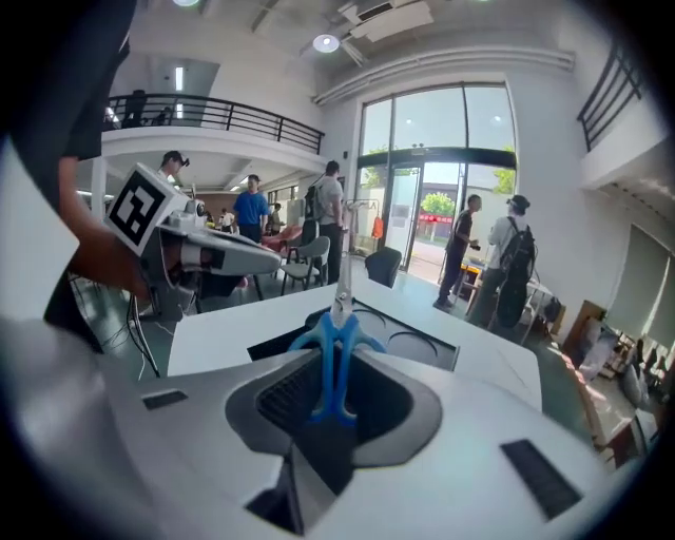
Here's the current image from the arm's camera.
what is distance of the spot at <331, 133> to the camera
372.4 centimetres
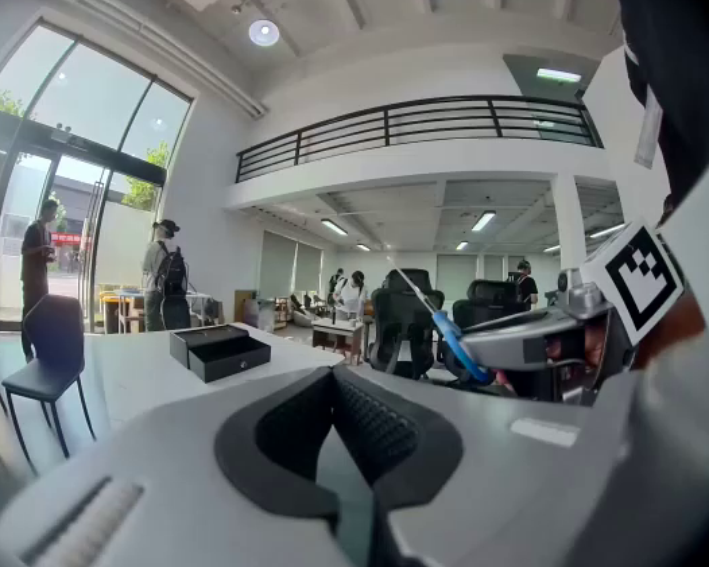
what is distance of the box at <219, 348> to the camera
60.6 centimetres
